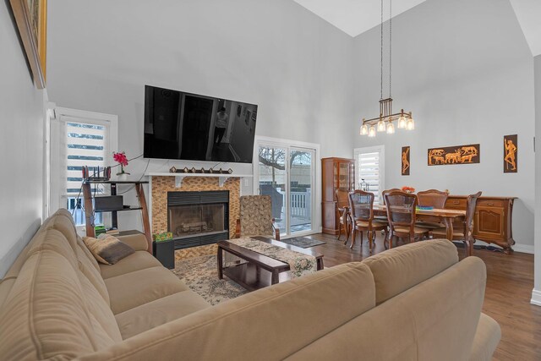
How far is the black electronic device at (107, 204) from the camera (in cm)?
292.4
